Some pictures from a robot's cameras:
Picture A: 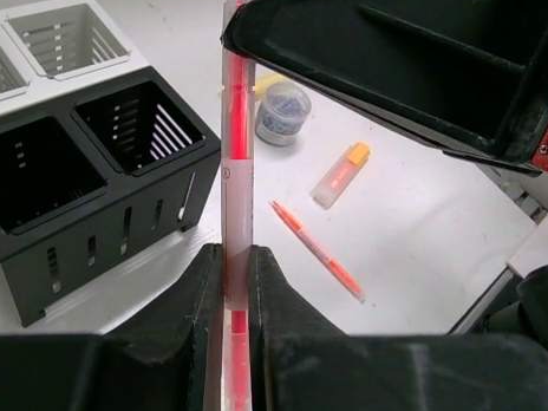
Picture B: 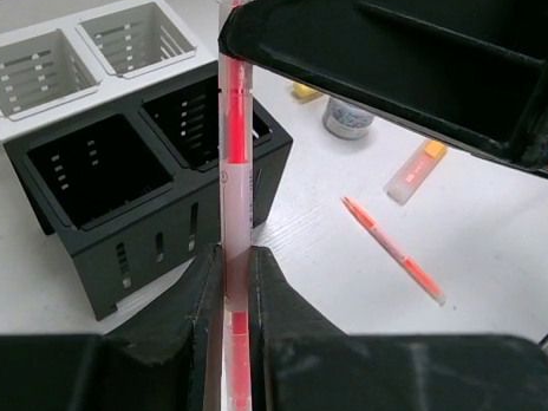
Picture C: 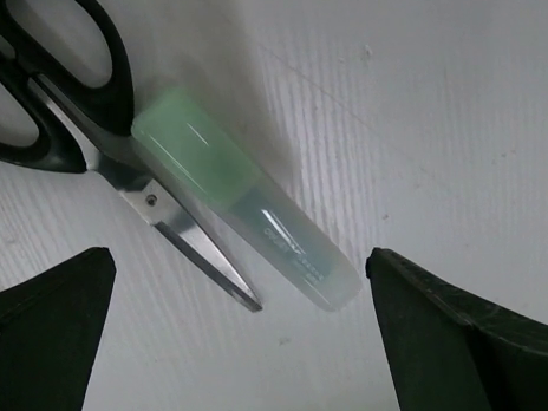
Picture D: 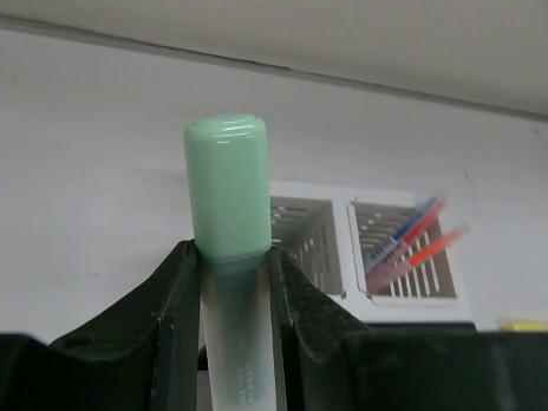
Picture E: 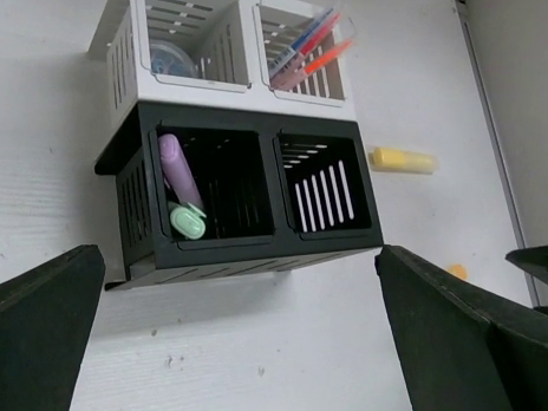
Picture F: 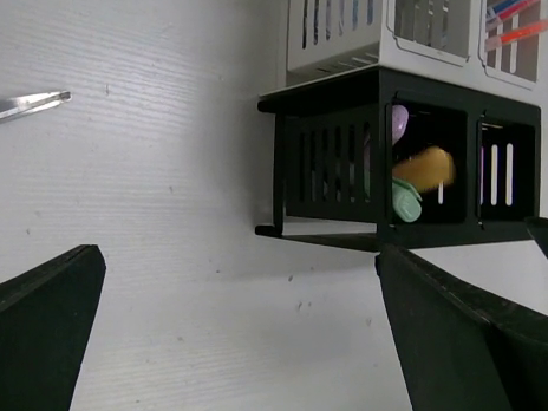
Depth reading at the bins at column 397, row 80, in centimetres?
27.6

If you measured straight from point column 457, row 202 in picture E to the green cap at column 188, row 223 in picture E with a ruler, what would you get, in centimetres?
48.4

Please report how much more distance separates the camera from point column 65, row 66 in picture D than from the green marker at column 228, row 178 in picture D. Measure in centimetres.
36.2

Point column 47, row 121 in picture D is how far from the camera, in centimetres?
45.4

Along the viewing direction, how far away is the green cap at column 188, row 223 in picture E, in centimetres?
27.7

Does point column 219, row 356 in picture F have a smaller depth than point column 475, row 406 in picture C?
No

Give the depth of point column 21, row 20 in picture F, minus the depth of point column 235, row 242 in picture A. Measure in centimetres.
13.2

